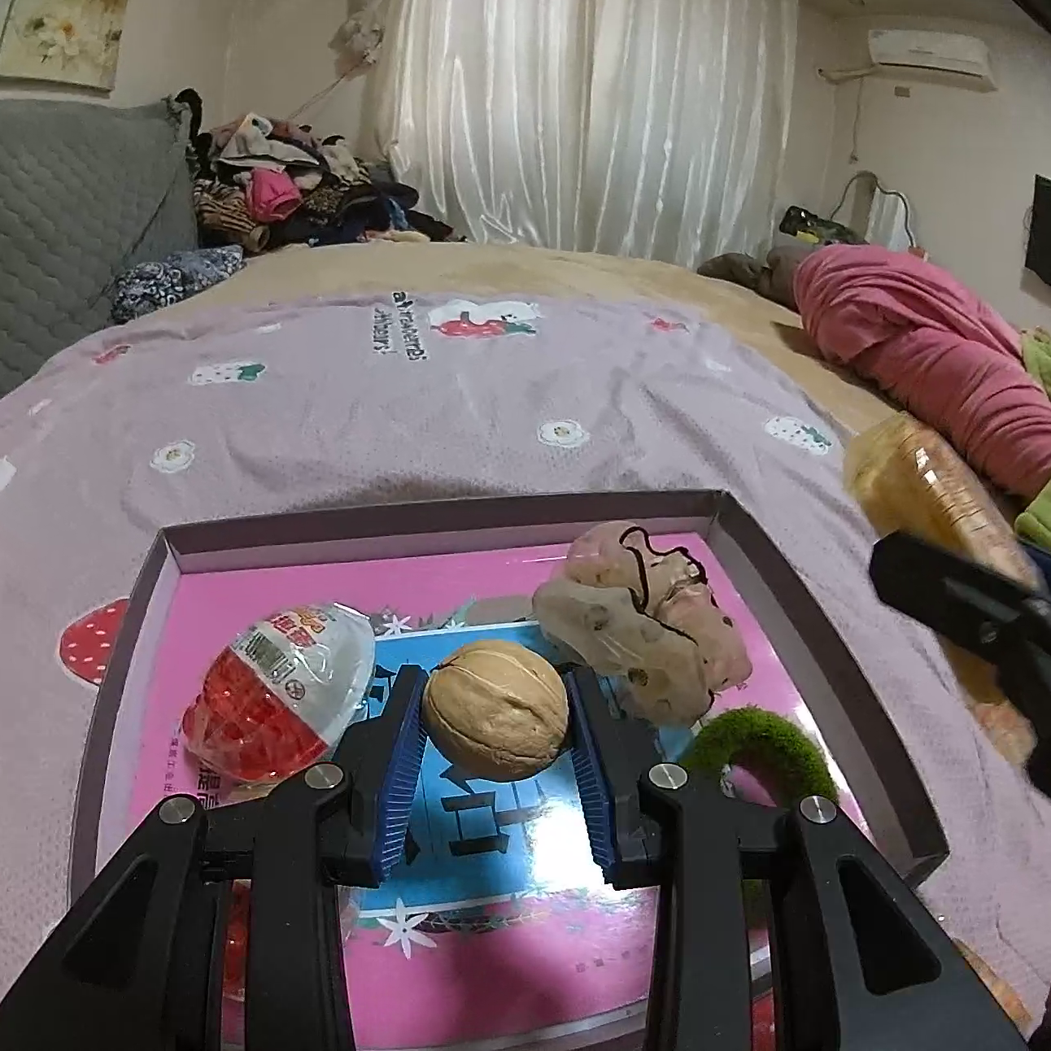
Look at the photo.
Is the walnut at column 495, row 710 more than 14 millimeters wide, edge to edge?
yes
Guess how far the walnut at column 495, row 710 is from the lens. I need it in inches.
3.9 inches
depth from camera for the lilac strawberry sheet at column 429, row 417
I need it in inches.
13.5 inches
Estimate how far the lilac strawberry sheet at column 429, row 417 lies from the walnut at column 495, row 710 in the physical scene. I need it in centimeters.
27.8 centimeters
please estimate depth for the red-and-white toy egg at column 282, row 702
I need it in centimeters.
13.6 centimeters
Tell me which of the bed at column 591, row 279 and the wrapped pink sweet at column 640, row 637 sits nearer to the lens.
the wrapped pink sweet
